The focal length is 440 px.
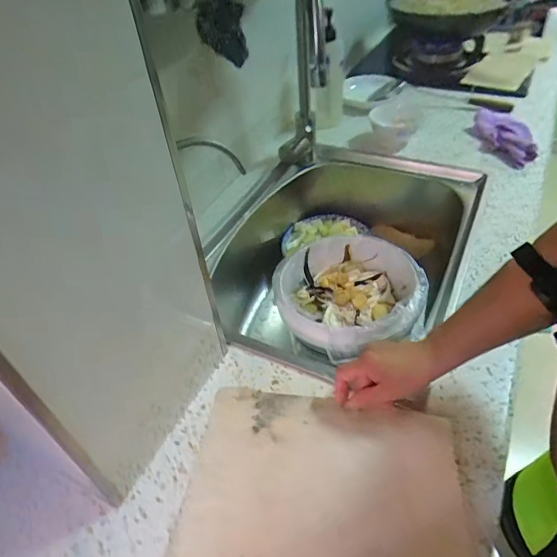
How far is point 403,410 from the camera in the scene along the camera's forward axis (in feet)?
1.657

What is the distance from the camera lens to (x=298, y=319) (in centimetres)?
64.0

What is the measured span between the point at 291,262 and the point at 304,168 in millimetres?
301

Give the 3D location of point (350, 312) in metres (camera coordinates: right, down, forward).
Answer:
(0.109, 0.052, 0.665)

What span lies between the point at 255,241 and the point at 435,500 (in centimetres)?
58.6

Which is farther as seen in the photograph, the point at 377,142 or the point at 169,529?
the point at 377,142

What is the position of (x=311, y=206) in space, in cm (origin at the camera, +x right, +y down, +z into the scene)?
(7.4, -16.2, 98.6)

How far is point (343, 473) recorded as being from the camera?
471mm

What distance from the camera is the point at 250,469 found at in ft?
1.581

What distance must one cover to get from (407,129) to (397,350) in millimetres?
608

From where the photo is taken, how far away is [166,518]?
0.455 metres

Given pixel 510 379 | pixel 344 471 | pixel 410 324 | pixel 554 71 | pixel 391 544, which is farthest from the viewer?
pixel 554 71

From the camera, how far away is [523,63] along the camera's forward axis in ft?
4.137

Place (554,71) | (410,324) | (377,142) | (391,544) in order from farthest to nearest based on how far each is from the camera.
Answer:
1. (554,71)
2. (377,142)
3. (410,324)
4. (391,544)

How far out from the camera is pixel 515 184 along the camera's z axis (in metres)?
0.802

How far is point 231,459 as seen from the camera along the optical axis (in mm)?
492

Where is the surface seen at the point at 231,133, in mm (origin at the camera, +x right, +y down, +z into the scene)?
(-96, -293, 892)

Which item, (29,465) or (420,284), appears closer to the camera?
(29,465)

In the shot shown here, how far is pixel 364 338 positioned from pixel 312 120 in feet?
1.596

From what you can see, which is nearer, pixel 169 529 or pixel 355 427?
pixel 169 529

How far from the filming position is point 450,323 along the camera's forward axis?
19.00 inches

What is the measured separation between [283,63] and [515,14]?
699 millimetres

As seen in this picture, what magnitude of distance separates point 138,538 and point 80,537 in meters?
0.060
